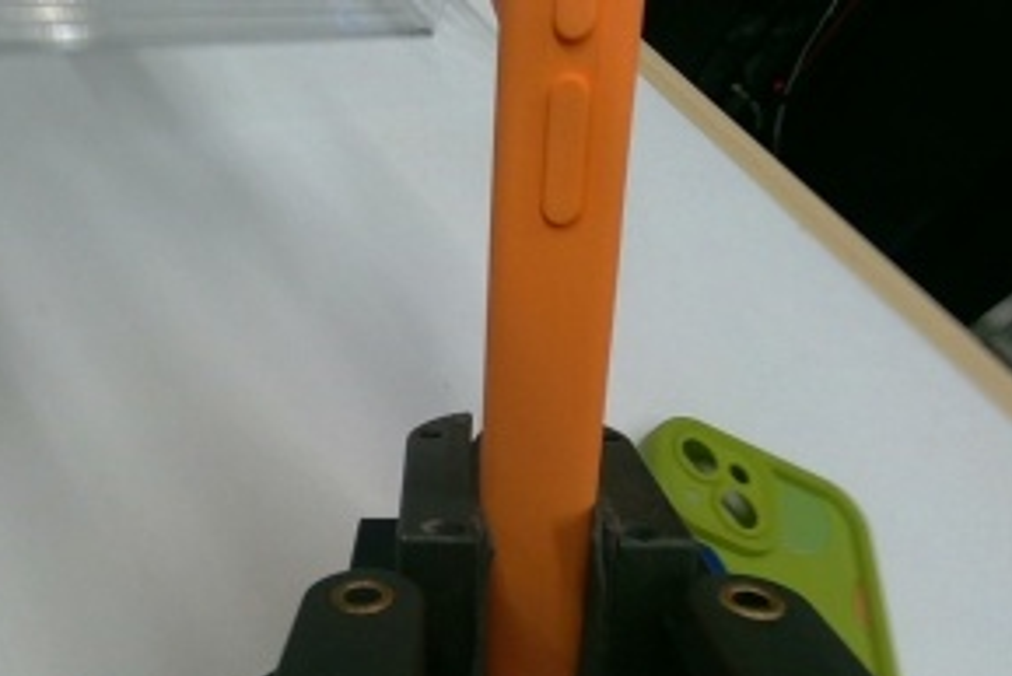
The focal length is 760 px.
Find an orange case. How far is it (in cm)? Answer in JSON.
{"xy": [555, 264], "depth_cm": 7.2}
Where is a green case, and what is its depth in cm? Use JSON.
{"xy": [768, 527], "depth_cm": 21.3}
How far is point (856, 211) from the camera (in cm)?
141.8
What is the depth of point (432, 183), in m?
0.275
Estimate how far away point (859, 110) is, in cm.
141.4
